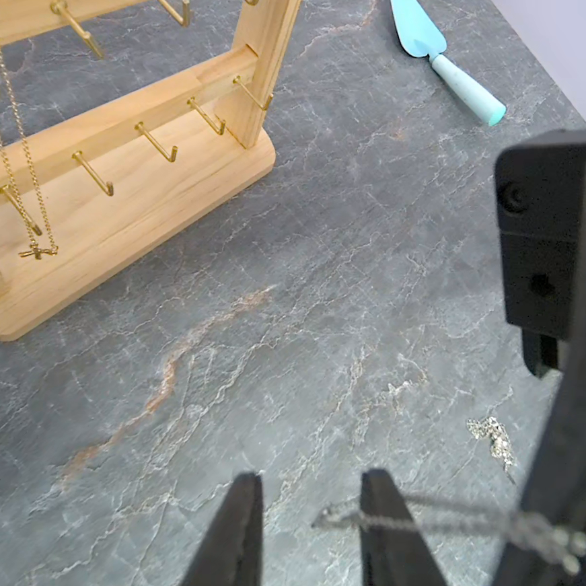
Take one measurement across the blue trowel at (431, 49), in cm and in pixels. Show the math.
Actual span ≈ 19.0 cm
Edge pixels: (391, 0), (493, 124)
Span in pixels = √((493 − 391)² + (124 − 0)²) = 161 px
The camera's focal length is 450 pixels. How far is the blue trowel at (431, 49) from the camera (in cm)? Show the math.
Depth = focal length × actual span / span in pixels = 450 × 19.0 / 161 = 53.1 cm
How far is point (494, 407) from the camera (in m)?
0.364
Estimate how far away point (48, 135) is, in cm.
24.3
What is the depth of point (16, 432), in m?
0.258
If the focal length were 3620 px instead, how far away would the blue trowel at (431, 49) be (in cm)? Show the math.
Depth = focal length × actual span / span in pixels = 3620 × 19.0 / 161 = 427.2 cm
